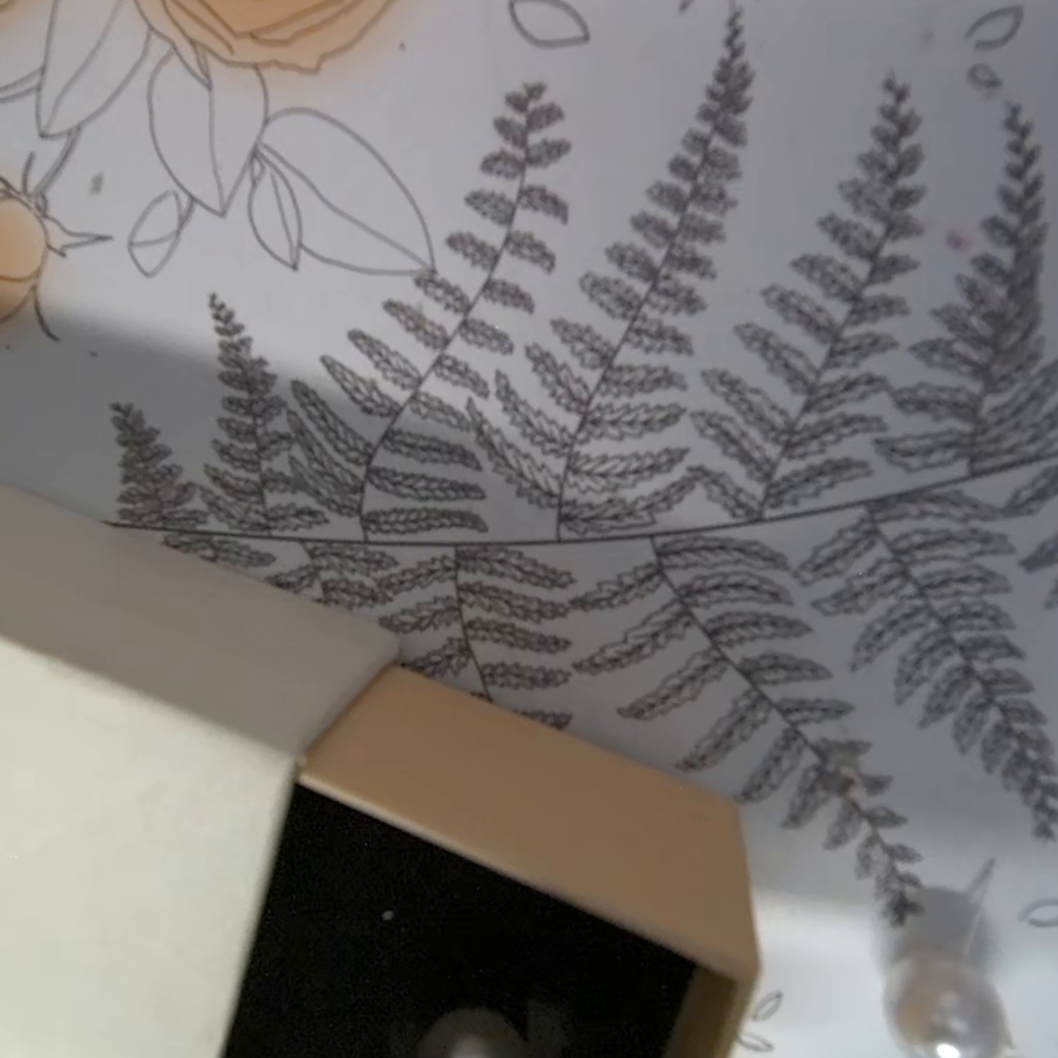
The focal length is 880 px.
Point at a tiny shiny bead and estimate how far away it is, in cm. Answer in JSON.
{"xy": [942, 1003], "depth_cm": 11.3}
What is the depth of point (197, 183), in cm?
10.9
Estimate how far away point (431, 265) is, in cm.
10.6
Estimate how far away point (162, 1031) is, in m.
0.092
